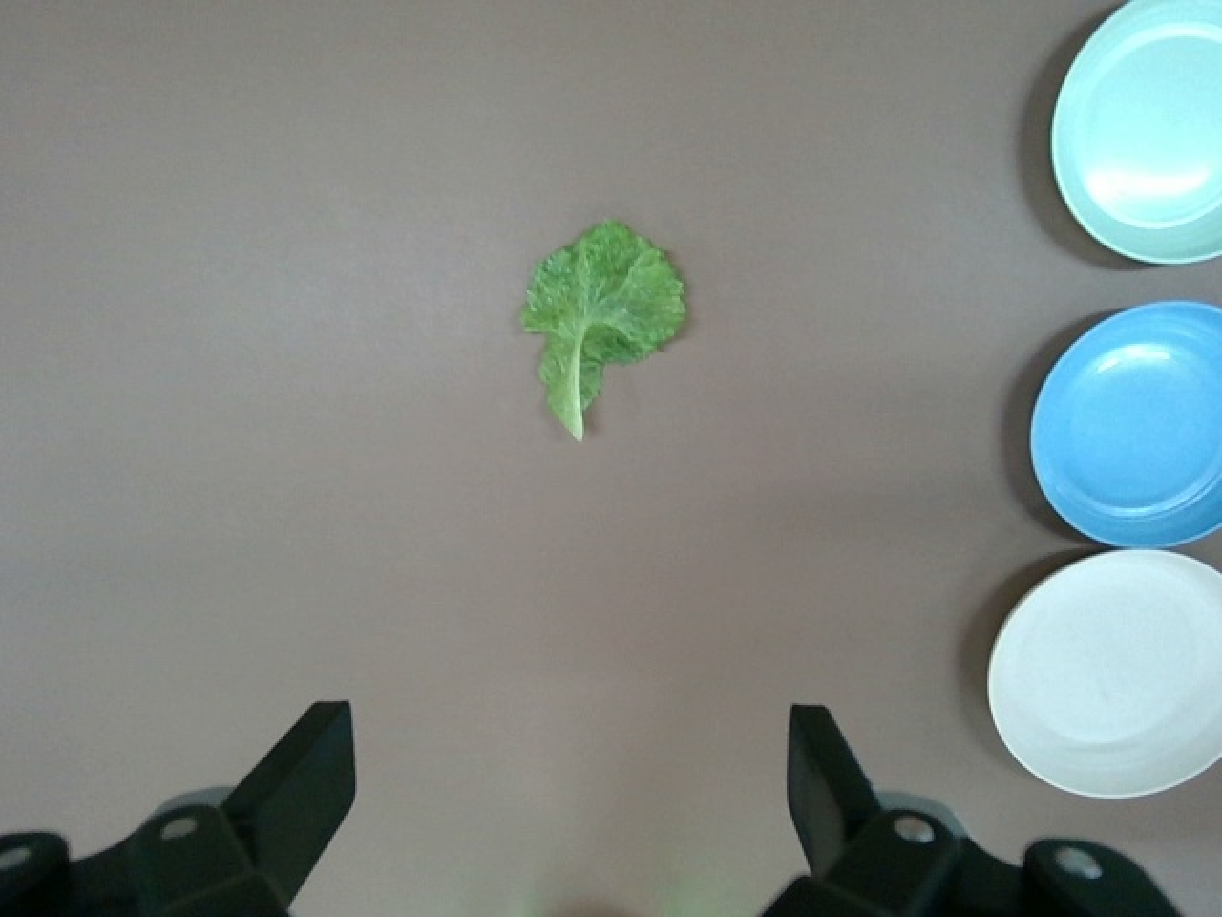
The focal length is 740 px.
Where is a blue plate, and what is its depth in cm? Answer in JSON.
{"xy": [1127, 421], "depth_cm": 60.0}
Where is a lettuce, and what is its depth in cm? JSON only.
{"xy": [604, 300], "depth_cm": 59.4}
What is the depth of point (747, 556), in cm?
64.5
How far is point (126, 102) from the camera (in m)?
0.597
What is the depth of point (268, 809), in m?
0.116
